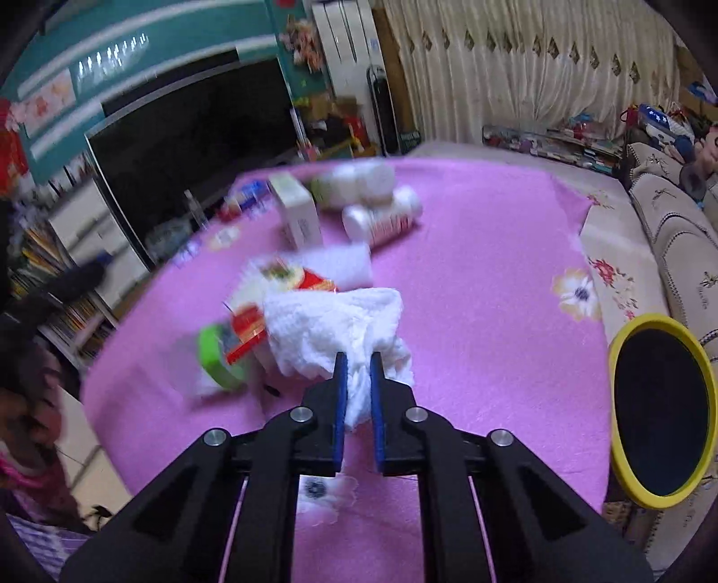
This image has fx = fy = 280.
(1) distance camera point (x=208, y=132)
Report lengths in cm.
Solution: 138 cm
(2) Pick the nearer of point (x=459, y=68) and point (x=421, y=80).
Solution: Point (x=459, y=68)
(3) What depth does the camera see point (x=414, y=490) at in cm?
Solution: 14 cm
